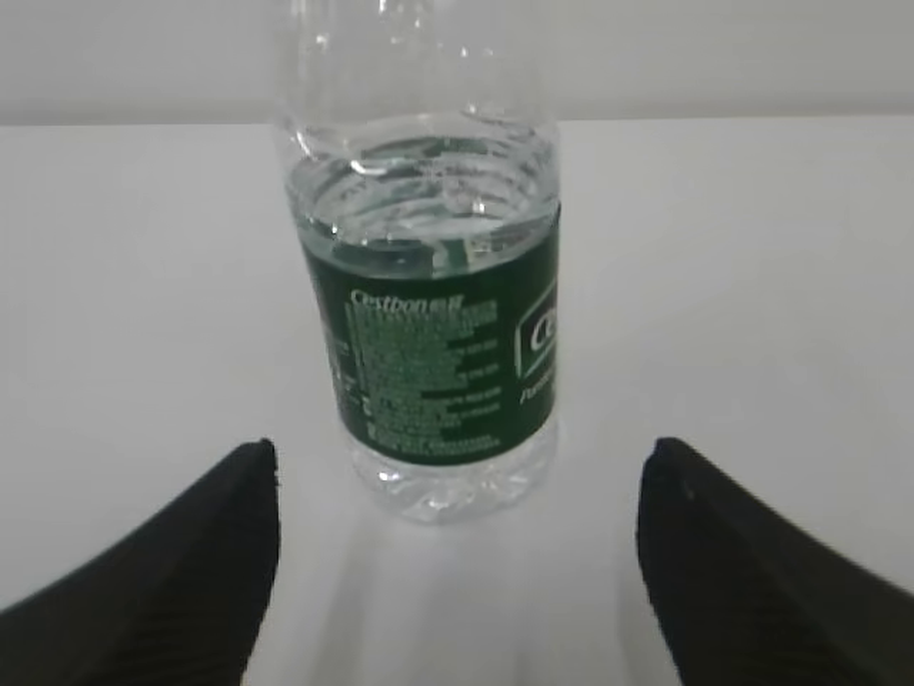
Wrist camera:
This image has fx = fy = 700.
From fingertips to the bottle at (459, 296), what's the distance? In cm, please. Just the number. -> 3.6
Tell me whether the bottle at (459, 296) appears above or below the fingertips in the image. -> Above
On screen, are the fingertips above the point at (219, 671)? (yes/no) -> Yes
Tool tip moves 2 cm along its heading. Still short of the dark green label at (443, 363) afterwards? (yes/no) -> Yes
